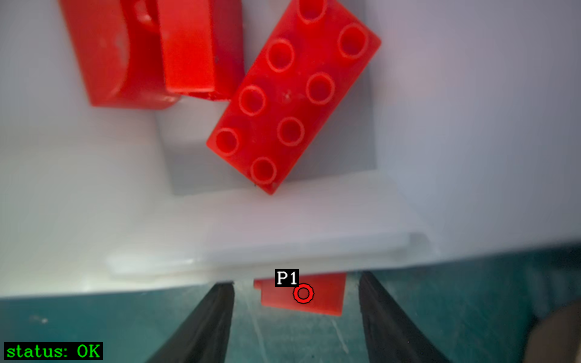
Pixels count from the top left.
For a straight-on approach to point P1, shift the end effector 0.7 centimetres right and 0.6 centimetres down.
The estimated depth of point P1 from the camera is 9.7 centimetres.
